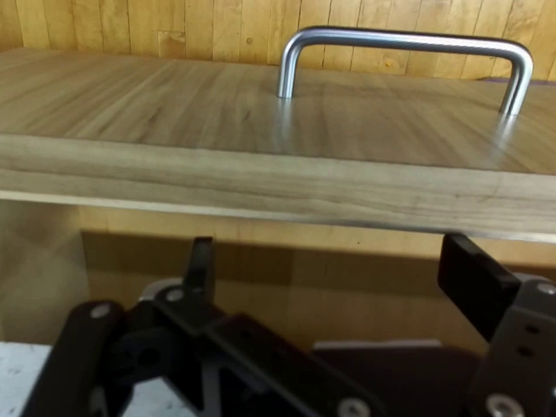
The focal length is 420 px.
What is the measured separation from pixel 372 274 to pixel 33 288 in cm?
20.3

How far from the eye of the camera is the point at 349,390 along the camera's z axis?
0.075m

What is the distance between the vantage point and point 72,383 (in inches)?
3.25

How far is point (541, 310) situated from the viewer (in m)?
0.109

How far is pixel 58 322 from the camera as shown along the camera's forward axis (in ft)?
0.781

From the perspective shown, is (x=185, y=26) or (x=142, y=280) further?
(x=185, y=26)

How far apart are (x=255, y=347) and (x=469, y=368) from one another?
4.5cm

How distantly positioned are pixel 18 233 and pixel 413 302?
0.244 metres

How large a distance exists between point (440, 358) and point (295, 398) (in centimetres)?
4.0

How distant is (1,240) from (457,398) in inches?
7.55

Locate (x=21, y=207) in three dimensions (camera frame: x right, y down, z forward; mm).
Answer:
(-127, 0, 202)

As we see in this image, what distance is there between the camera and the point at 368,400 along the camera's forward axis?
74 millimetres

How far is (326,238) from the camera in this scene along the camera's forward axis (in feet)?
0.897

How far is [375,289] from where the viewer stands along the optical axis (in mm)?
291

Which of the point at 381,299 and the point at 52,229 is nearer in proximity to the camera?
the point at 52,229

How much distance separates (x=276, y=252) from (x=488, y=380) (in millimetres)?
204

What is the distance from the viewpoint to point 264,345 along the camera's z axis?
8.9cm

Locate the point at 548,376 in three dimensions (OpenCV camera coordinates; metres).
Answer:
(0.050, 0.031, 0.083)

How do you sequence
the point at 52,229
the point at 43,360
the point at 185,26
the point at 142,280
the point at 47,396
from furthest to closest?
1. the point at 185,26
2. the point at 142,280
3. the point at 52,229
4. the point at 43,360
5. the point at 47,396

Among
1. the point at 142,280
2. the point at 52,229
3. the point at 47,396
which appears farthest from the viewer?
the point at 142,280

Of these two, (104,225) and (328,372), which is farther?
(104,225)

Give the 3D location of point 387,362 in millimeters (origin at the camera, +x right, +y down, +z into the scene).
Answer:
(24, 34, 94)

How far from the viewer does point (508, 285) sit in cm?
12.9
